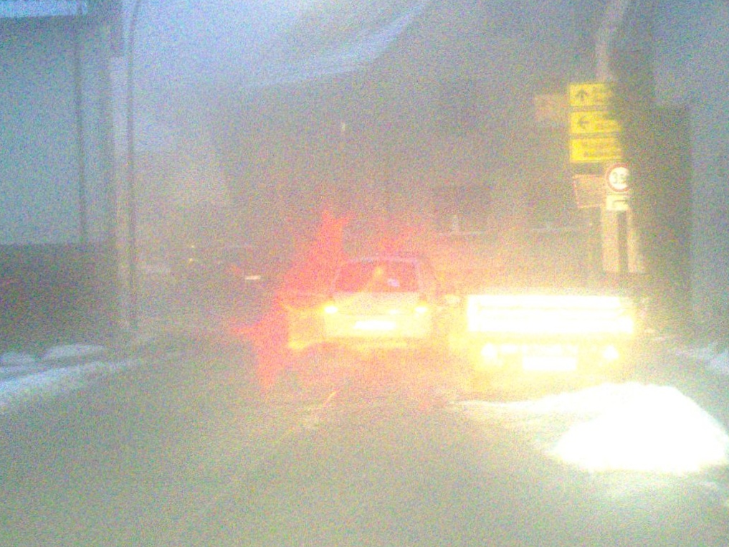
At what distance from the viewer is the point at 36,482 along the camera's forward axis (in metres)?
16.0

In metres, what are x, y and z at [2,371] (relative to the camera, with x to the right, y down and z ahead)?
(-4.06, 1.10, 27.59)

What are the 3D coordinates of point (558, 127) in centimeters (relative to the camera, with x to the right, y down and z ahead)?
(378, -281, 4790)

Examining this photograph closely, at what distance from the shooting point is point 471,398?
2444cm

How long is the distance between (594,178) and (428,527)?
41714mm

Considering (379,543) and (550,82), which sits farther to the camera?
(550,82)

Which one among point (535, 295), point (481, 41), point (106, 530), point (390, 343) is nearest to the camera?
point (106, 530)

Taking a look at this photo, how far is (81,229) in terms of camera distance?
35.2 meters

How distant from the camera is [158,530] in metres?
13.4

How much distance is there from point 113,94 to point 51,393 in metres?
11.5

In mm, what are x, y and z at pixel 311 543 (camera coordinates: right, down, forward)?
(-271, 1372, 12551)

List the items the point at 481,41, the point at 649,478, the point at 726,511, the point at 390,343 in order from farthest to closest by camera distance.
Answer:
the point at 481,41, the point at 390,343, the point at 649,478, the point at 726,511

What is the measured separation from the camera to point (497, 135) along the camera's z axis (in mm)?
47972

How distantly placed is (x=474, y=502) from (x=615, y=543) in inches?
74.5

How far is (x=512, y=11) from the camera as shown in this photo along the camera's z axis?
47847 mm

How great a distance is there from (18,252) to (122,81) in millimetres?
2853

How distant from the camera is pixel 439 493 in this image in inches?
599

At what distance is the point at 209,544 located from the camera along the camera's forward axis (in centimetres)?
1253

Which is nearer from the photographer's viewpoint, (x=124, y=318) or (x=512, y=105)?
(x=124, y=318)

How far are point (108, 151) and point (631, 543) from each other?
75.9 feet

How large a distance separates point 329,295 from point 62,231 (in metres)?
4.19

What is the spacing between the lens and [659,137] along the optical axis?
157ft

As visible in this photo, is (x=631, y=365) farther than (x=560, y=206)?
No
